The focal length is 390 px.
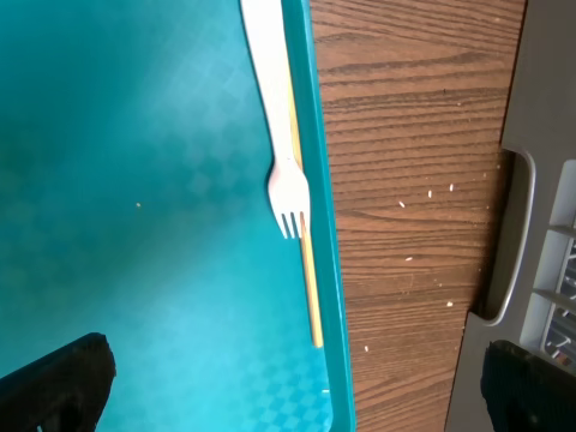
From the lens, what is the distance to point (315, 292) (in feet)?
0.94

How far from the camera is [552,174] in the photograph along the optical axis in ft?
0.88

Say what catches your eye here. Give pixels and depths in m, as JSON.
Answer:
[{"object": "white fork", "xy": [279, 143], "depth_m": 0.242}]

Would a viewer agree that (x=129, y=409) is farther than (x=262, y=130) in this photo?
Yes

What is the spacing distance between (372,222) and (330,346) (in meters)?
0.10

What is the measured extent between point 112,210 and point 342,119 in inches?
6.12

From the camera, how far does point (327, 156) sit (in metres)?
0.25

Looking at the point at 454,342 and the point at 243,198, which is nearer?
the point at 243,198

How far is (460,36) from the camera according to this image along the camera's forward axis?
26.7cm

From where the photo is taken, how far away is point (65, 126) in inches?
8.33

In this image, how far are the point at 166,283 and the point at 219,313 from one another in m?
0.04

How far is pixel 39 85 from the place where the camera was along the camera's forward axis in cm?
20.2

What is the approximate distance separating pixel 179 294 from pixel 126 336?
0.145ft

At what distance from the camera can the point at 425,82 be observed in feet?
0.89

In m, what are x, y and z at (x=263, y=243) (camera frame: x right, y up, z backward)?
(-0.017, -0.018, -0.267)

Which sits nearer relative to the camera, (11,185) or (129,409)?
(11,185)

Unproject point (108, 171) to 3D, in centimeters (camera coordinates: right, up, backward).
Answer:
(-10.2, 2.6, -22.5)

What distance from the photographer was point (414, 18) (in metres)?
0.25
